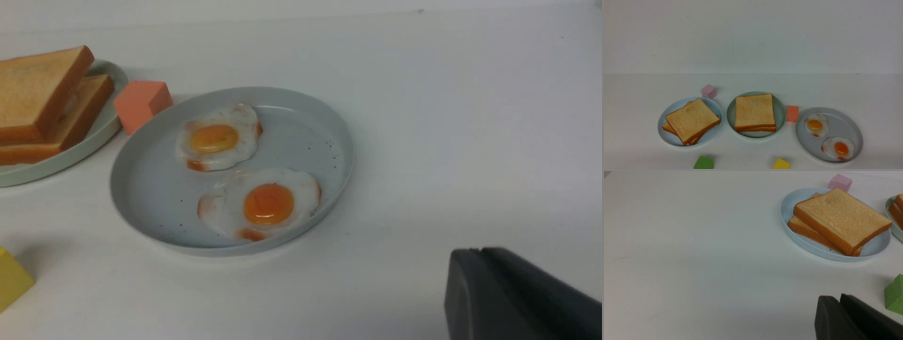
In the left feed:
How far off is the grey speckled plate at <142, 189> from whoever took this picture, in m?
0.333 meters
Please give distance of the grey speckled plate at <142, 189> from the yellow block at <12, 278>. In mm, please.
102 millimeters
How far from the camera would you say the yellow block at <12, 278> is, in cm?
26.7 centimeters
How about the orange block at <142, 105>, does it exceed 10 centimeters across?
No
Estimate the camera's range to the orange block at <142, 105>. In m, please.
0.366 meters
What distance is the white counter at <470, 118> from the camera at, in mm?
383 millimeters
